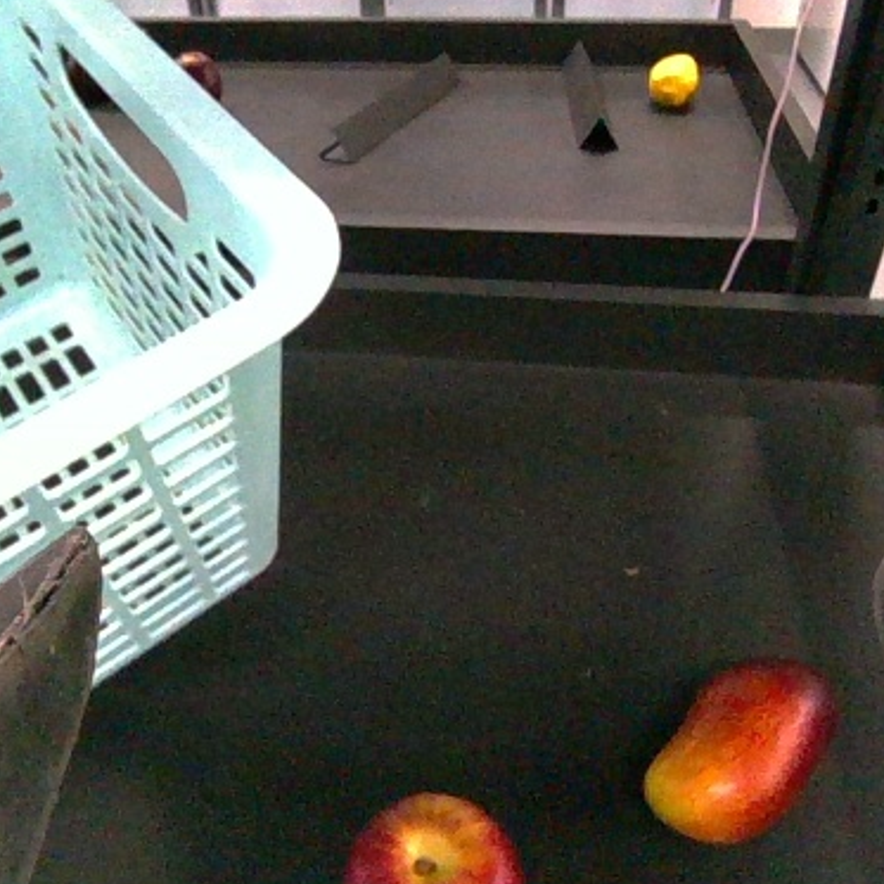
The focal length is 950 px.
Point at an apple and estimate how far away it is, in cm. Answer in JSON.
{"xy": [434, 856], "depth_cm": 41.3}
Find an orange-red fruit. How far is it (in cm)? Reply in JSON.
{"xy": [740, 750], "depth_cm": 45.4}
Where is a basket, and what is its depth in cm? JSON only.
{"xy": [200, 181], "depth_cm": 29.6}
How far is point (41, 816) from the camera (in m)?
0.085
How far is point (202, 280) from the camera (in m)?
0.340
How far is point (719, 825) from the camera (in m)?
0.445
